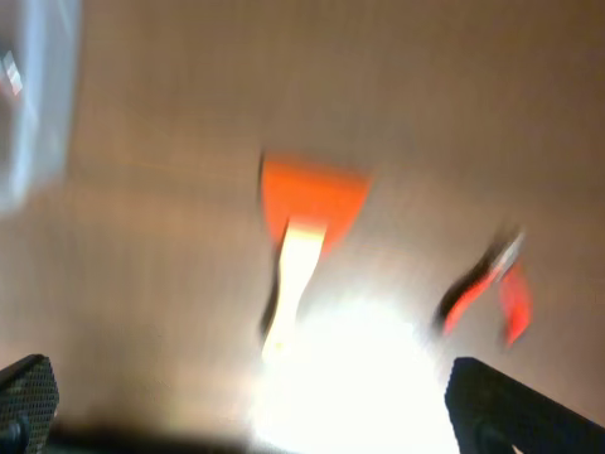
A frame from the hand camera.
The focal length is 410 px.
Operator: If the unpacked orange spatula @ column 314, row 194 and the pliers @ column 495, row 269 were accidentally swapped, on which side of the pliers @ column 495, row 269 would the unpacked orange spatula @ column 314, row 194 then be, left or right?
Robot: right
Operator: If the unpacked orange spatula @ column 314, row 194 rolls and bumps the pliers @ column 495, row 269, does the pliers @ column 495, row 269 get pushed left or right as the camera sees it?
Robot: right
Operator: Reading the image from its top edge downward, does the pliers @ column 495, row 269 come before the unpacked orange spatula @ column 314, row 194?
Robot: no
